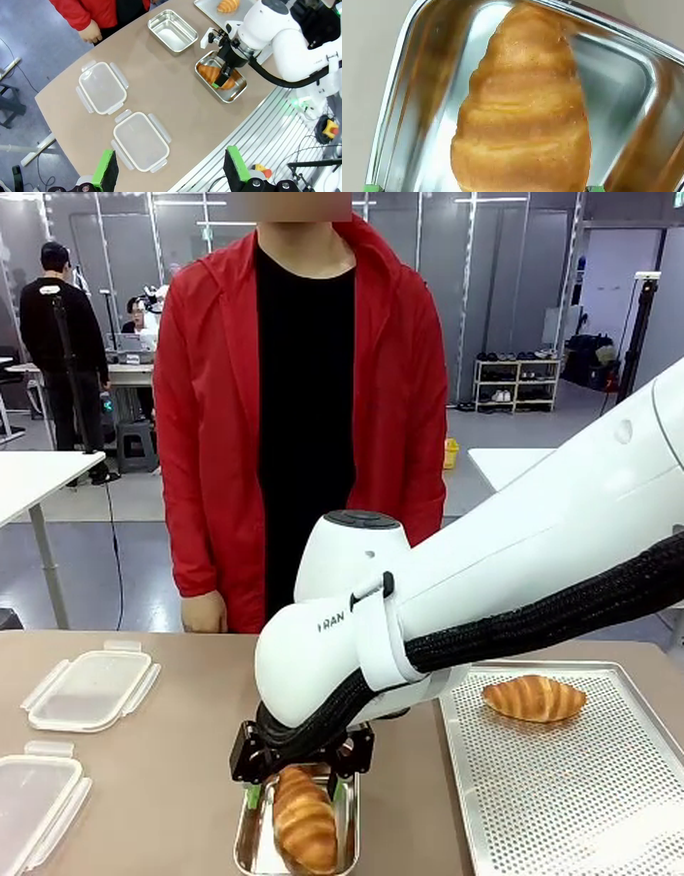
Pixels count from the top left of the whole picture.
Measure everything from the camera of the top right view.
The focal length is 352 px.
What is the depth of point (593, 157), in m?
0.182
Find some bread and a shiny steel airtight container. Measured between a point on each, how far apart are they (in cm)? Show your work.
Bread: at (522, 134), depth ≈ 14.6 cm
Shiny steel airtight container: at (411, 67), depth ≈ 13.9 cm
Offset across the image ≈ 5.3 cm
Depth offset = 14.6 − 13.9 = 0.7 cm
Straight-line distance = √(offset across the image² + depth offset²) = √(5.3² + 0.7²) = 5.3 cm
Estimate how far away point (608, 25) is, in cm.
11.0
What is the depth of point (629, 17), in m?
0.160
